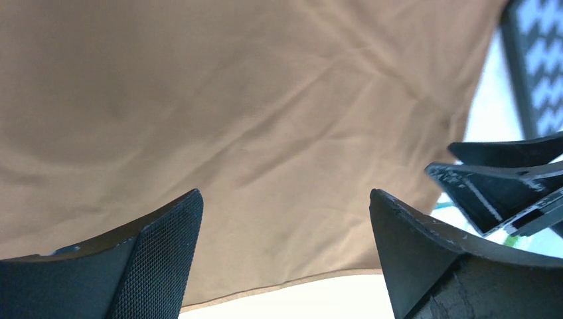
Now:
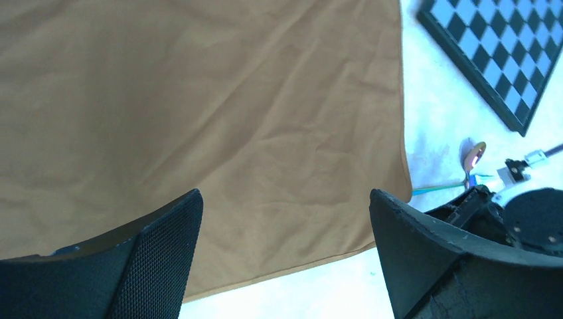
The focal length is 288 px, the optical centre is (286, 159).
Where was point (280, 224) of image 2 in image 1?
[294, 231]
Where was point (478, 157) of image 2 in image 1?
hidden
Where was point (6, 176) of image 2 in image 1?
out of view
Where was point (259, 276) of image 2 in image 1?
[261, 283]
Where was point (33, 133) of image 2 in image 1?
out of view
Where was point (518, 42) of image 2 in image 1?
out of view
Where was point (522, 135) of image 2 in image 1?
hidden
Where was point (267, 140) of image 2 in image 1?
[301, 137]
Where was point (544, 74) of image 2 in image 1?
out of view
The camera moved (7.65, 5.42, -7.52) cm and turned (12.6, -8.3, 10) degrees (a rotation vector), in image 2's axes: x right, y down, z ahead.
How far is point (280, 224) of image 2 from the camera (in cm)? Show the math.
Match in image 1: (294, 231)
Lens distortion: small
Without the rotation = (294, 231) rotated by (-12.6, 8.3, -10) degrees = (358, 299)
Parallax in x = 358 - 280 = 78 px
Pixels from centre = 358 - 286 = 72 px
Depth = (focal length · move right - pixels from centre · move ahead) / parallax = (288 · 7.65 - 72 · (-7.52)) / 78 = (2203.2 - (-541.44)) / 78 = 2744.64 / 78 = 35.2 cm
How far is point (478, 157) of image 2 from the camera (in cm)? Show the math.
Match in image 1: hidden, so can't triangulate
Depth by eye ≈ 47.7 cm
